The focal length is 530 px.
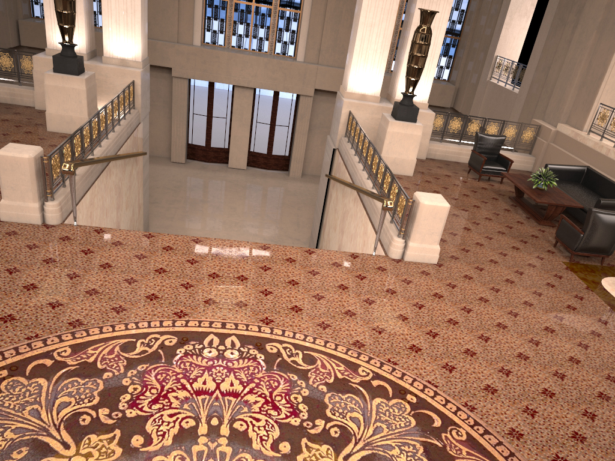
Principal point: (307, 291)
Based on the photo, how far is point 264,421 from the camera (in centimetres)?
402

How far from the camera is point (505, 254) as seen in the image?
7514mm

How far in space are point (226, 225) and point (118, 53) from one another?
507 cm

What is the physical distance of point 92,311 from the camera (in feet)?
16.0

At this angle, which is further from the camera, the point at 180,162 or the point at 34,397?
the point at 180,162

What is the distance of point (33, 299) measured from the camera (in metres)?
4.91

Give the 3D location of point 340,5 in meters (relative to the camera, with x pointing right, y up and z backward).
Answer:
(0.99, 8.62, -15.93)

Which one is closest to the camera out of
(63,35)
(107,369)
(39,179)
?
(107,369)

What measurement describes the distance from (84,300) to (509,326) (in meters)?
4.40

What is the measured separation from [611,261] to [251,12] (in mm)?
13386

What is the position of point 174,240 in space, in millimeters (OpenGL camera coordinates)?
(-1598, 611, -6356)

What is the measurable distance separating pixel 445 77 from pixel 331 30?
4.31 m

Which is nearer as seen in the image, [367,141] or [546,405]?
[546,405]

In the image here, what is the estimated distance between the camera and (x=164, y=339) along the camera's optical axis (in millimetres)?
4699

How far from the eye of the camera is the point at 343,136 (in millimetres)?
10977

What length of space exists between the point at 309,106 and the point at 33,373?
48.5 ft

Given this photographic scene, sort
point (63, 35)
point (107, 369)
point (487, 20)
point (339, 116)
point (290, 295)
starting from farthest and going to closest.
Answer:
point (487, 20), point (339, 116), point (63, 35), point (290, 295), point (107, 369)

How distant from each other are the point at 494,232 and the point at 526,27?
9.87m

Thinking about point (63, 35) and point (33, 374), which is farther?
point (63, 35)

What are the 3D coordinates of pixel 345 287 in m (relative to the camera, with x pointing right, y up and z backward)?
(0.43, 0.05, -6.00)

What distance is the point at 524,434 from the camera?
14.2ft

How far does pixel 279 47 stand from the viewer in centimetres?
1700

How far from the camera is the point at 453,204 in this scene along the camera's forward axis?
29.8ft
